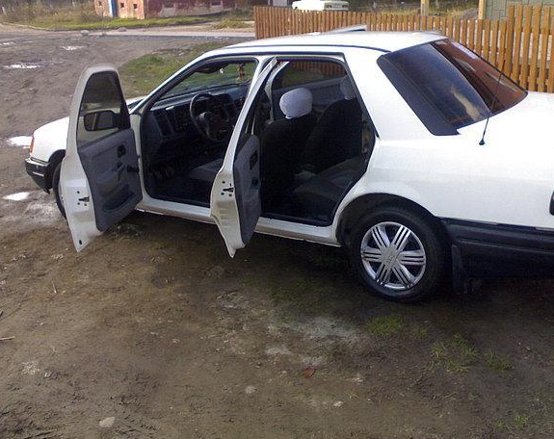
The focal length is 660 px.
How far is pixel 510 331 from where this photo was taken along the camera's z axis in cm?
395

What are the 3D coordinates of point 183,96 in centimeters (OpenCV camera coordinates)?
(-85, -111, 598)

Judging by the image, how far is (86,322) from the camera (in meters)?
4.41

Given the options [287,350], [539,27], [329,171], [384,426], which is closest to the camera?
[384,426]

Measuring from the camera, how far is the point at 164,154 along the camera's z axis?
5527 millimetres

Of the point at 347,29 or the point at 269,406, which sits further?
the point at 347,29

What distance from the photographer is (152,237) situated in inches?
223

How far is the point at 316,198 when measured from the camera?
4.75 metres

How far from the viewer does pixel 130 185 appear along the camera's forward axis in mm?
5069

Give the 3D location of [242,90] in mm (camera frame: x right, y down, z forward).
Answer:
(-329, -1219, 6243)

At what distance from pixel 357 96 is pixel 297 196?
975 millimetres

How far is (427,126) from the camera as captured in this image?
393 cm

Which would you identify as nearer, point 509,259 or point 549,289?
point 509,259

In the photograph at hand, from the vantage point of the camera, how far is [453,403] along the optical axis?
3.33 meters

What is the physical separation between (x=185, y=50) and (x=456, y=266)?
61.6ft

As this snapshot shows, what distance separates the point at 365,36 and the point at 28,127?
7.74m

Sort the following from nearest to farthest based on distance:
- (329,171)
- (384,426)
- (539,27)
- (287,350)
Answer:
1. (384,426)
2. (287,350)
3. (329,171)
4. (539,27)

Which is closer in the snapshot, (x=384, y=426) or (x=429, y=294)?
(x=384, y=426)

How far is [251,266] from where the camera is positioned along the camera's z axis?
16.5 ft

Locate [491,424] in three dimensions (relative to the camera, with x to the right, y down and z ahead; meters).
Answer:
(1.03, 0.98, 3.16)

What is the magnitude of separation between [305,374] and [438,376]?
0.72 metres

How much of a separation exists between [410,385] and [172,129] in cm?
313

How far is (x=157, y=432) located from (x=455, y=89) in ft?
9.03
